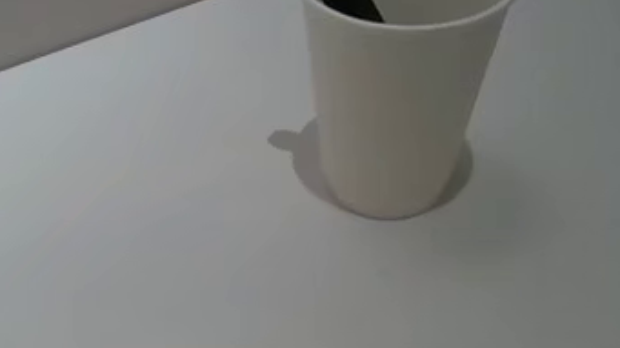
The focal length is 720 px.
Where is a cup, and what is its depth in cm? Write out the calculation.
Pixel: (395, 82)
Edge pixels: (307, 33), (477, 93)
Size in the image = √((477 - 307)² + (93 - 33)²) = 180 px
Actual size ≈ 7.4 cm
Distance = focal length × actual size / size in the image = 720 × 7.4 / 180 = 29.6 cm
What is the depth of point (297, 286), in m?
0.322
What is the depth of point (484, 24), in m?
0.258
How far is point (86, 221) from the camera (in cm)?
35.8
